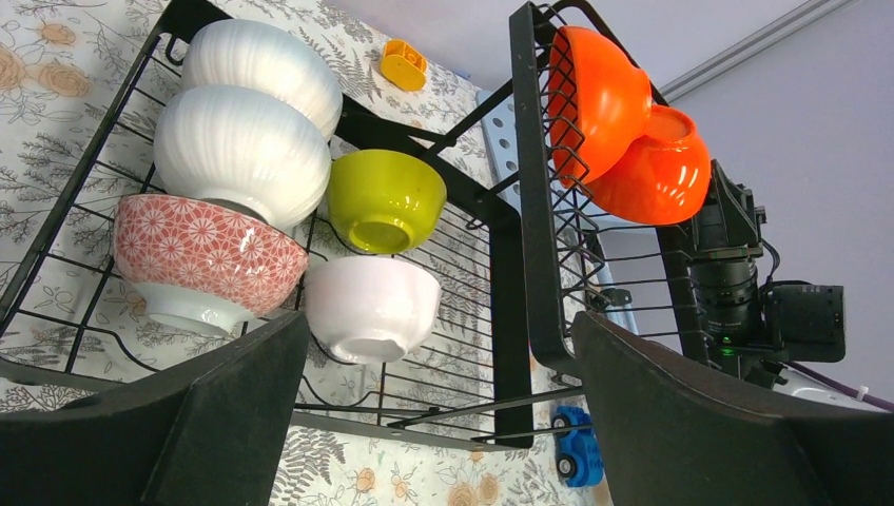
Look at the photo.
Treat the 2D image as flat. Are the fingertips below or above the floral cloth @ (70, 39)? below
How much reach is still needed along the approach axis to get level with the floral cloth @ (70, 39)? 26 centimeters
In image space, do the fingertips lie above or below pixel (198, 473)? above
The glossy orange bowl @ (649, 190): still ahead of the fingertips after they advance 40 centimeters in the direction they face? no
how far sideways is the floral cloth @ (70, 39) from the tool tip 28 centimeters to the left
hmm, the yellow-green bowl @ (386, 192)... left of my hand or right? left
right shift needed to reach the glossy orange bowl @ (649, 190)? yes
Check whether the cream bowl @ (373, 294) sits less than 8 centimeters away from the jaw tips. no
